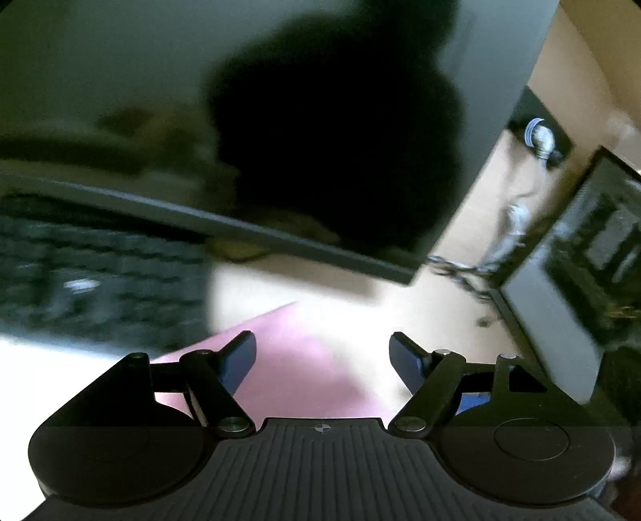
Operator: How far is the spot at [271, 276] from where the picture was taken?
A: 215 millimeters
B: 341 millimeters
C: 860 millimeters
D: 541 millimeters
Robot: B
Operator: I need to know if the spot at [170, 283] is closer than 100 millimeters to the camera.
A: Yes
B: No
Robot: B
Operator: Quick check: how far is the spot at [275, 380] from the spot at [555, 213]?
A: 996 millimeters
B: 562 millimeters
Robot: B
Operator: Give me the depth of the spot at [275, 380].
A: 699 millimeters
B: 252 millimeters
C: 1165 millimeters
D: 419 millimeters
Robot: B
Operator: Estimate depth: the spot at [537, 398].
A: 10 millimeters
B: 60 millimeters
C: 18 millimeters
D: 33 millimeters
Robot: B
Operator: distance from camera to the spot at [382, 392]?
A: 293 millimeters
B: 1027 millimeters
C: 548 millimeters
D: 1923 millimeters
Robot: A
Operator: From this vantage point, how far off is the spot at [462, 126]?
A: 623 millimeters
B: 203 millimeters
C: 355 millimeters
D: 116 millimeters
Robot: B
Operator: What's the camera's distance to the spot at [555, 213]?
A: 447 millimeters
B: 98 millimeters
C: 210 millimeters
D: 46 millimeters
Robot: A
